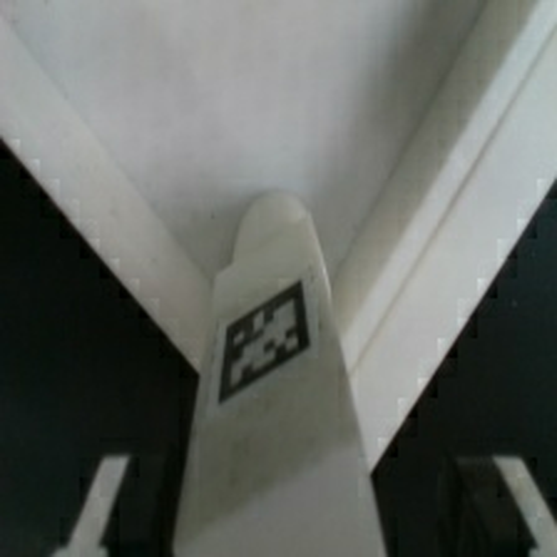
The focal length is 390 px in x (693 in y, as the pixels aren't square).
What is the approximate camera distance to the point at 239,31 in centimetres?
12.7

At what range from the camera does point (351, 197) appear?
14.1cm

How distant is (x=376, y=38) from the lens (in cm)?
13.0

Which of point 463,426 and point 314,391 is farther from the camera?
point 463,426

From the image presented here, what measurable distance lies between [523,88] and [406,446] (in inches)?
3.71

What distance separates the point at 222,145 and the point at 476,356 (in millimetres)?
113

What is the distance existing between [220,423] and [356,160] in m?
0.08

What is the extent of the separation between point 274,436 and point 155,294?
0.215 ft

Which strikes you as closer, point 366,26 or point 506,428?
point 366,26

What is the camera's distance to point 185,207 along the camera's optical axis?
13.9 cm

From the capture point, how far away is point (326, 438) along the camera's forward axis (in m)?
0.06

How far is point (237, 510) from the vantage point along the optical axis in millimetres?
61

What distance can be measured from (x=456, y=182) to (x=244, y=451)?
0.267 ft

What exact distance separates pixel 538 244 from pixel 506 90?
61 mm

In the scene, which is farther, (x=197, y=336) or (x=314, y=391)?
(x=197, y=336)

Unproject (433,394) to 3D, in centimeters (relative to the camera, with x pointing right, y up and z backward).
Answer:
(6.4, -2.8, -16.6)

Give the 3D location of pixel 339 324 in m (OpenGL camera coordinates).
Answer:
(0.019, -0.009, -0.129)

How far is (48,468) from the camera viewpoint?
164 millimetres

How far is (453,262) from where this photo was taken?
121mm

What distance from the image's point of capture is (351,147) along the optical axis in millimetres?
137

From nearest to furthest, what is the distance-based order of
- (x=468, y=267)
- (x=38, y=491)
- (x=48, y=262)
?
(x=468, y=267)
(x=48, y=262)
(x=38, y=491)

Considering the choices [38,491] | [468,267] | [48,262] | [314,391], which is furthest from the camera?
[38,491]

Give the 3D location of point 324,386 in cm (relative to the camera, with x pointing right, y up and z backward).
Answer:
(0.7, -1.1, -6.9)
